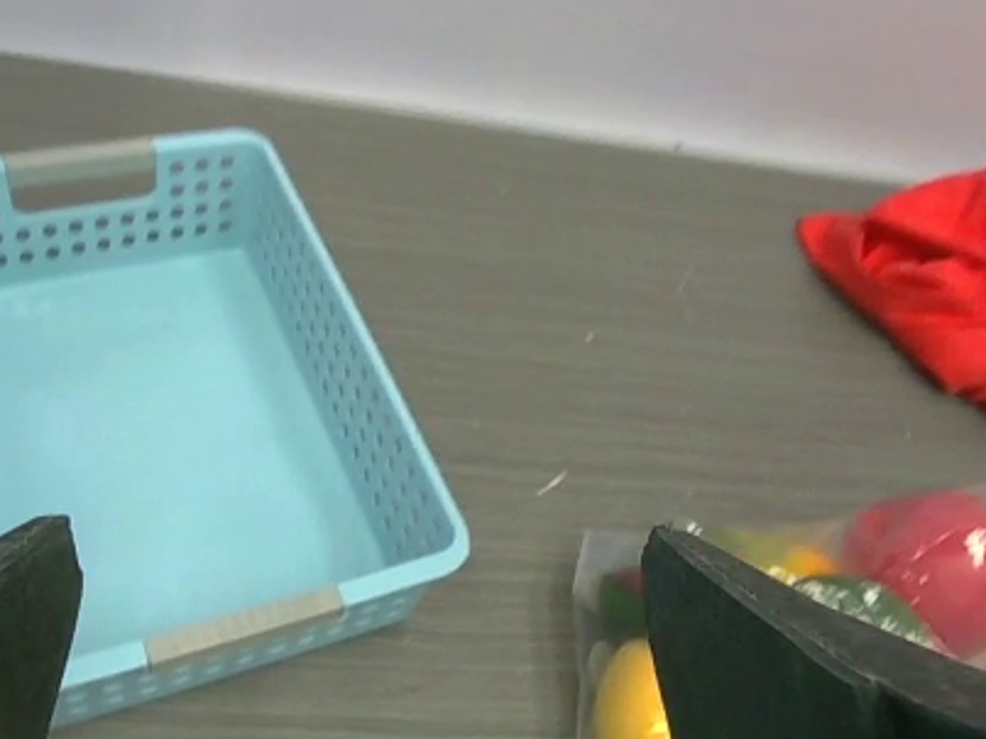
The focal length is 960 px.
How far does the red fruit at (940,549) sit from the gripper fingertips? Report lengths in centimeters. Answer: About 37.4 centimeters straight-line.
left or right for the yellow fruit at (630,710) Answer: Right, as far as I can tell.
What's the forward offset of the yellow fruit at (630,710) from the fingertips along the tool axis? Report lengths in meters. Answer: Still 0.093 meters.
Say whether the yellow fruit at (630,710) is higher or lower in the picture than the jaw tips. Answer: The yellow fruit at (630,710) is lower in the picture.
